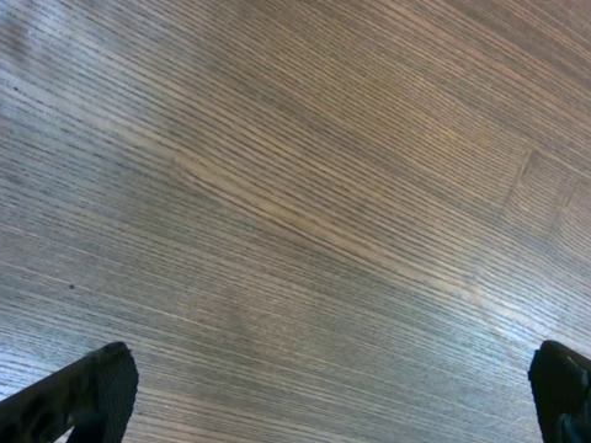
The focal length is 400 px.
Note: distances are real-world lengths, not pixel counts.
what is distance between the point at (276, 394) and the point at (570, 276)
Answer:
about 18.2 cm
what is distance between the point at (366, 295) and the point at (361, 279)
Answer:
about 0.9 cm
If I'm looking through this camera, how far away is the point at (276, 394)?
Answer:
about 19.7 cm
Between the point at (88, 137) and the point at (58, 419), which is nearer the lens?
Answer:
the point at (58, 419)
How far does the camera sit from the point at (366, 295)?
Answer:
about 20.1 cm
The point at (361, 279) — depth?
Answer:
about 20.0 cm
